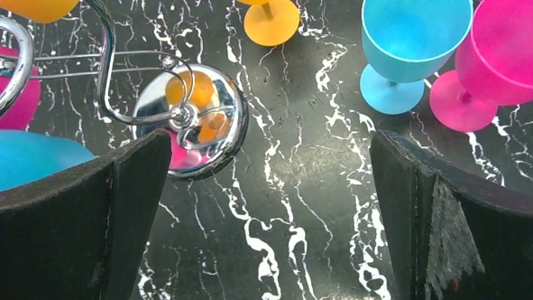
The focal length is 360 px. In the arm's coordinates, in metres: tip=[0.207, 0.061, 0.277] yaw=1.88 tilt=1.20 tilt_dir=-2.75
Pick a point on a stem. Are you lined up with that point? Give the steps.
Stem: pixel (269, 12)
Going straight down, the gripper lands at: (321, 184)
Offset right in the image: about -0.058 m
Offset up in the image: about 0.212 m
Image right, in the arm's axes = (cos(yaw), sin(yaw)) = (cos(1.88), sin(1.88)) = (-0.304, 0.953)
Image up, in the arm's axes = (-sin(yaw), cos(yaw)) = (-0.953, -0.304)
Move = offset right * image right + offset up * image up = -0.058 * (-0.304, 0.953) + 0.212 * (-0.953, -0.304) = (-0.184, -0.120) m
New position = tip + move = (0.207, 0.061) + (-0.184, -0.120) = (0.023, -0.059) m
Length of the move = sqrt((-0.184)^2 + (-0.120)^2) = 0.220 m
Lined up (within 0.02 m)? 0.220 >= 0.02, so no
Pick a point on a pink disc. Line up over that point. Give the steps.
Pink disc: pixel (462, 112)
Going straight down, the gripper lands at: (321, 184)
Offset right in the image: about 0.160 m
Offset up in the image: about 0.075 m
Image right, in the arm's axes = (cos(yaw), sin(yaw)) = (cos(1.88), sin(1.88)) = (-0.304, 0.953)
Image up, in the arm's axes = (-sin(yaw), cos(yaw)) = (-0.953, -0.304)
Move = offset right * image right + offset up * image up = 0.160 * (-0.304, 0.953) + 0.075 * (-0.953, -0.304) = (-0.120, 0.130) m
New position = tip + move = (0.207, 0.061) + (-0.120, 0.130) = (0.087, 0.191) m
Length of the move = sqrt((-0.120)^2 + 0.130^2) = 0.177 m
Lined up already (within 0.02 m)? 0.177 >= 0.02, so no
